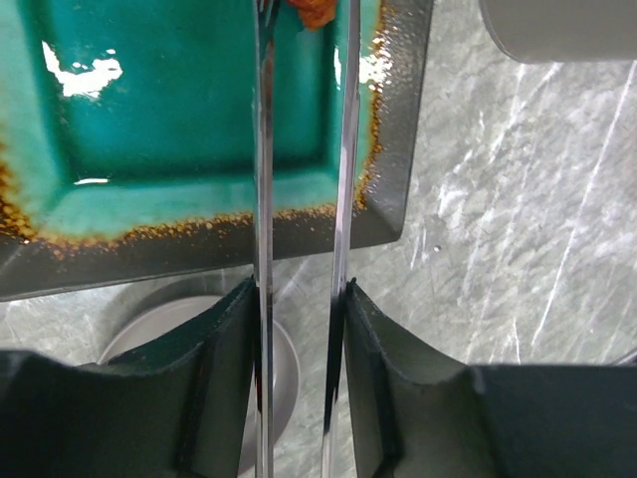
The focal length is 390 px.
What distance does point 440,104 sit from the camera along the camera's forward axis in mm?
230

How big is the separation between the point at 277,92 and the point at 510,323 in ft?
0.921

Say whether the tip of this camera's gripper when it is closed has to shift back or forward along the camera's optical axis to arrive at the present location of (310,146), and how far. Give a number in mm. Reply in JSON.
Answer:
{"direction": "forward", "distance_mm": 50}

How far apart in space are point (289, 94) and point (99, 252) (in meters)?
0.113

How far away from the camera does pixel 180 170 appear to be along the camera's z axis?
179mm

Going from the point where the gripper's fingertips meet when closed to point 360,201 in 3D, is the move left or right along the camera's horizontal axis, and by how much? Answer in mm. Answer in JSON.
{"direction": "right", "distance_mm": 30}

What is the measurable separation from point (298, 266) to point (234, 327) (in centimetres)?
13.4

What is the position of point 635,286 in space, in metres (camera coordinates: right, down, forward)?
(0.324, 0.046, 0.392)

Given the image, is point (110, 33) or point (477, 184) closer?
point (110, 33)

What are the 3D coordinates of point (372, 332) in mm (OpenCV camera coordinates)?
(13, 22, 93)

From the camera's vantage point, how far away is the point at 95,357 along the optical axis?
0.210 metres

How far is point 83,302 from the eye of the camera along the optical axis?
7.77 inches

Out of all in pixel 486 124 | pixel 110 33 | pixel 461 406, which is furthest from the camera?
pixel 486 124

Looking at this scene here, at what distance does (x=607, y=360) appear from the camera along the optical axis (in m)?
0.431

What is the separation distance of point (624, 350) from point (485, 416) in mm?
537

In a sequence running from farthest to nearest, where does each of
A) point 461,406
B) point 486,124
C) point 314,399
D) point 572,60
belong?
1. point 314,399
2. point 486,124
3. point 572,60
4. point 461,406

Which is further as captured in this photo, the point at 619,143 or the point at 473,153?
the point at 619,143

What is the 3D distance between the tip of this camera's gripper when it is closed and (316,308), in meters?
0.107

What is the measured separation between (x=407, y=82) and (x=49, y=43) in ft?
0.505

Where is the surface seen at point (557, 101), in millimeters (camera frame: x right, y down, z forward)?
(164, -96, 262)

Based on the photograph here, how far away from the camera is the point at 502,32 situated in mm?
219

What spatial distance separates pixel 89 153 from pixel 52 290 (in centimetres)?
6.1

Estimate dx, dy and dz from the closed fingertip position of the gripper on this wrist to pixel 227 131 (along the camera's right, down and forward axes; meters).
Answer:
(-0.036, -0.069, 0.033)

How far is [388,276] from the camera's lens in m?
0.266

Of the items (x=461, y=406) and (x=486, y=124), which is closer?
(x=461, y=406)

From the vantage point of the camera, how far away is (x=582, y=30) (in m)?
0.182

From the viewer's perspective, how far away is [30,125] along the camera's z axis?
15.0cm
